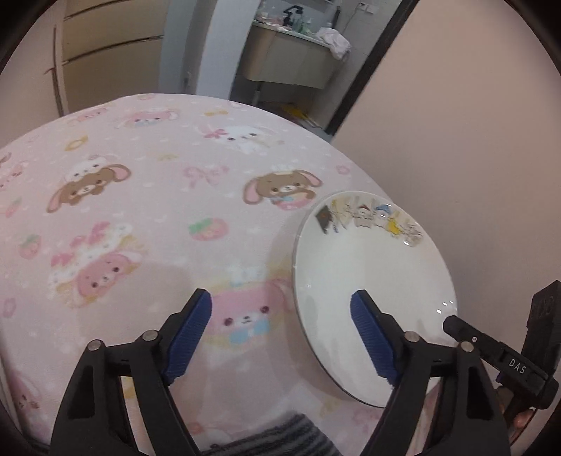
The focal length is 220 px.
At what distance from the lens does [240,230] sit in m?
0.177

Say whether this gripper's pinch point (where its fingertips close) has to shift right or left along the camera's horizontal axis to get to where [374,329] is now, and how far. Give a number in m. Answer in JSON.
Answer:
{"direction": "right", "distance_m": 0.039}

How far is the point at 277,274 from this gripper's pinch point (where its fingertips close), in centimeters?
3.7

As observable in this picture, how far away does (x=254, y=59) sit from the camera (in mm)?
1033

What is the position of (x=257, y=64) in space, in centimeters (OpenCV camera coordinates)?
(-13.9, -108.4, 106.3)

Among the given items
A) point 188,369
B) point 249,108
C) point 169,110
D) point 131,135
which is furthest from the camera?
point 249,108

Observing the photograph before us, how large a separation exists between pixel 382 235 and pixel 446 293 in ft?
0.358

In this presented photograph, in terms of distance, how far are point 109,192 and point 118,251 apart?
0.064 metres

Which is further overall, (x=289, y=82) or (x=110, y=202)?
(x=289, y=82)

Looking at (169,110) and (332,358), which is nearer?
(332,358)

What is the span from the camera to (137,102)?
22.8 cm

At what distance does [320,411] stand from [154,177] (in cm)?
24.3

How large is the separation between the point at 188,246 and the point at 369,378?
181 mm

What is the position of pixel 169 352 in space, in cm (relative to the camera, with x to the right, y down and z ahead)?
(-4.4, 4.7, 6.8)

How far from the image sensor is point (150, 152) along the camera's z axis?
188 mm

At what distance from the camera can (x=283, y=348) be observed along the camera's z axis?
137 millimetres

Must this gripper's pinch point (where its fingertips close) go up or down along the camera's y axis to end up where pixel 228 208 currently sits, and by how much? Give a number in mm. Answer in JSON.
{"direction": "up", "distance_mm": 57}

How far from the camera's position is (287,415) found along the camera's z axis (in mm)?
109

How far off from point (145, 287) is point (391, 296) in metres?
0.219

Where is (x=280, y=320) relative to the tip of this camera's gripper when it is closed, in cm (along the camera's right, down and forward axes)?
(0.1, 2.8, 1.7)

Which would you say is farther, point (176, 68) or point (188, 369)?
point (176, 68)

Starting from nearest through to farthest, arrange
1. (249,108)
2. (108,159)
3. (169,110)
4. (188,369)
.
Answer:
(188,369)
(108,159)
(169,110)
(249,108)

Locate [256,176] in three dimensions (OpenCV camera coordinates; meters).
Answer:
(-0.024, -0.059, 0.217)

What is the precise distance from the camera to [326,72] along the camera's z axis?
1347 millimetres

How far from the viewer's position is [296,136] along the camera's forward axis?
28.9cm

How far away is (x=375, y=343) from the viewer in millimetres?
73

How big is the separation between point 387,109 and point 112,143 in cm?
45.4
